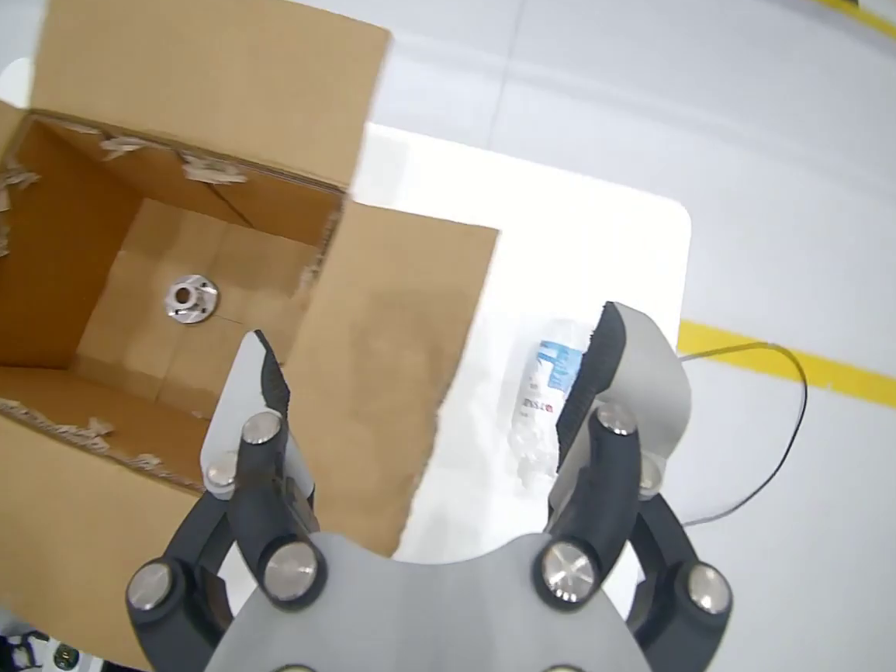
If this photo were rotated 90 degrees clockwise, would the silver metal flange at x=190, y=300 end up nearer the top or bottom?
A: bottom
B: top
B
Suppose the robot spins its wrist half a turn around the camera's viewing axis. Would the bottle at x=548, y=377 then appear left or right of the silver metal flange?
A: right
B: left
B
